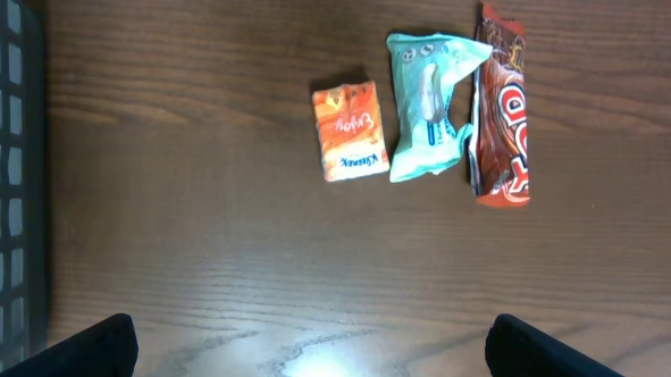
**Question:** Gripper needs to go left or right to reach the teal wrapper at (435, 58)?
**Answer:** right

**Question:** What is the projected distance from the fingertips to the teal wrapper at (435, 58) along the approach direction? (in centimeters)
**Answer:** 23.5 centimeters

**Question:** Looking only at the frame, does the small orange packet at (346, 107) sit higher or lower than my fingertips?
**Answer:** higher

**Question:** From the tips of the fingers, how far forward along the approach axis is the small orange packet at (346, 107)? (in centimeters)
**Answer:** 22.8 centimeters

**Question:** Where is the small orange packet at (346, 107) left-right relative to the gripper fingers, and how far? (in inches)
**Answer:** right 1.1 inches

